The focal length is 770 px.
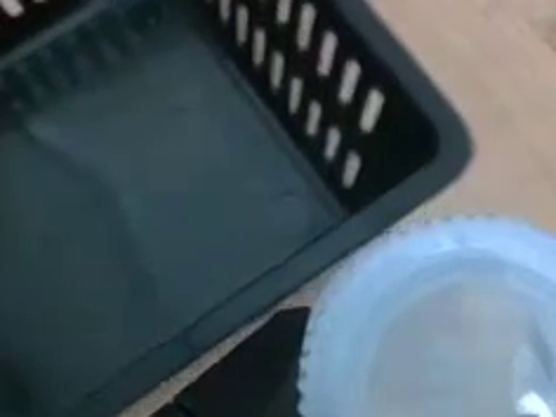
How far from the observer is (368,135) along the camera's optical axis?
0.139 metres

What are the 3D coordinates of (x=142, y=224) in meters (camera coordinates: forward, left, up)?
(0.172, 0.029, -0.004)

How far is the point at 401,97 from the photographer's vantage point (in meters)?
0.120

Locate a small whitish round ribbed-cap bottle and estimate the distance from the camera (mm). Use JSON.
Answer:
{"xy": [474, 394], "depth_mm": 63}

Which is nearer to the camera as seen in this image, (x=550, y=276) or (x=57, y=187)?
(x=550, y=276)

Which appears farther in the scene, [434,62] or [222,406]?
[434,62]

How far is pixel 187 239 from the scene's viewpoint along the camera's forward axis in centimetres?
17.0

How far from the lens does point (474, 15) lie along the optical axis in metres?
0.181

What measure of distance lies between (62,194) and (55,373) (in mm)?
39

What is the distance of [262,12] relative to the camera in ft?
0.501

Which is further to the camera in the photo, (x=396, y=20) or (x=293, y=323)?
(x=396, y=20)

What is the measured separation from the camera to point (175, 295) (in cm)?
16.7

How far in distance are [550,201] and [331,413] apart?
0.381ft

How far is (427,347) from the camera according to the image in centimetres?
6.4

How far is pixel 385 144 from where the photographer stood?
13.5cm

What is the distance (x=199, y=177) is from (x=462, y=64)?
0.067m

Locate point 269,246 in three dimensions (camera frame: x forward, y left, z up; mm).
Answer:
(168, 1, -8)

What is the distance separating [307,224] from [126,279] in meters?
0.041
